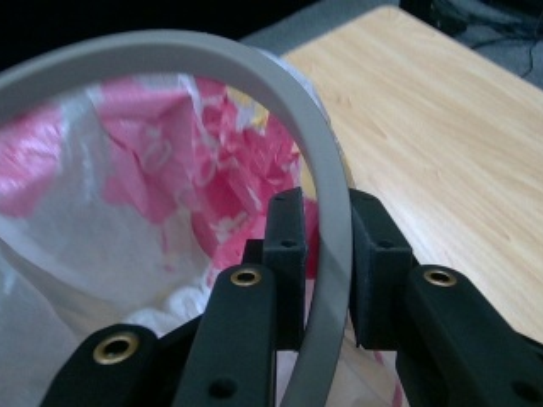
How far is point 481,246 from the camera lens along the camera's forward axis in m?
0.350

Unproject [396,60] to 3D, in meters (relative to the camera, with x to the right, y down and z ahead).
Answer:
(0.180, -0.207, 0.524)

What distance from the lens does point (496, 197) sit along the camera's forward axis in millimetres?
376

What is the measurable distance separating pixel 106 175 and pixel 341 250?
153 mm

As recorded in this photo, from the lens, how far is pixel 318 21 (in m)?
1.434

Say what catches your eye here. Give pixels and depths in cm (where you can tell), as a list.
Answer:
- grey ring (180, 46)
- pink bag (180, 160): 19.3 cm

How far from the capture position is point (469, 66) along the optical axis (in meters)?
0.489

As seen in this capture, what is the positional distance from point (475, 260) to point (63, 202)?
0.341m

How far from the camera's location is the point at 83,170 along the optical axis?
0.188 meters

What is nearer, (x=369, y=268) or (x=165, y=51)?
(x=369, y=268)

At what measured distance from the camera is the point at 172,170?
7.83 inches

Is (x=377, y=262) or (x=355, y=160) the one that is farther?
(x=355, y=160)

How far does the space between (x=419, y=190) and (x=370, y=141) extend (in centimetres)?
9.0

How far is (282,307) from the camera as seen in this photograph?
0.077 meters

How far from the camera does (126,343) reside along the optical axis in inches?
2.41

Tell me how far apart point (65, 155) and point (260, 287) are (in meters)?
0.151

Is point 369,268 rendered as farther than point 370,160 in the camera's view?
No

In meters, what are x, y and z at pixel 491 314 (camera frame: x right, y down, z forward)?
(0.036, 0.018, 0.059)
